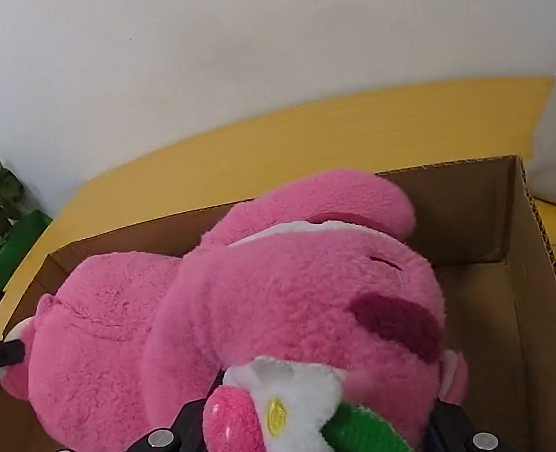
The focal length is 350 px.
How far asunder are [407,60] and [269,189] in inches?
12.57

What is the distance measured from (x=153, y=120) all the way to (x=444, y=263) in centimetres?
66.1

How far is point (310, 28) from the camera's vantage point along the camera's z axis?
1.642 ft

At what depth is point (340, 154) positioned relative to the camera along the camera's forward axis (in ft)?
1.34

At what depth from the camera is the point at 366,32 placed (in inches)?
18.89

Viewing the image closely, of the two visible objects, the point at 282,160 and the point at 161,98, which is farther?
the point at 161,98

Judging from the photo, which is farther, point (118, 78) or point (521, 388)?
point (118, 78)

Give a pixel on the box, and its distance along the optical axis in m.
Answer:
(548,297), 0.118 m

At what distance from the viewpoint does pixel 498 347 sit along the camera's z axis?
16.4 cm

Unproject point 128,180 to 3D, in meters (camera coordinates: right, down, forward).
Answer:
(-0.310, -0.102, 0.679)

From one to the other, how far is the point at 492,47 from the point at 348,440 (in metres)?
0.58

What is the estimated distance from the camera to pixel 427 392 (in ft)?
0.27

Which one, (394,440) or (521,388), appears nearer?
(394,440)

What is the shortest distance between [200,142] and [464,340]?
584 millimetres

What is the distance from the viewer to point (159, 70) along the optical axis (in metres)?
0.61

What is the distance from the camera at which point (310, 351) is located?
0.08 meters

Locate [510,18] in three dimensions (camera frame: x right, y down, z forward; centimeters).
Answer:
(33.1, -33.8, 37.8)

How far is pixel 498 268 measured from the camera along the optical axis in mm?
202
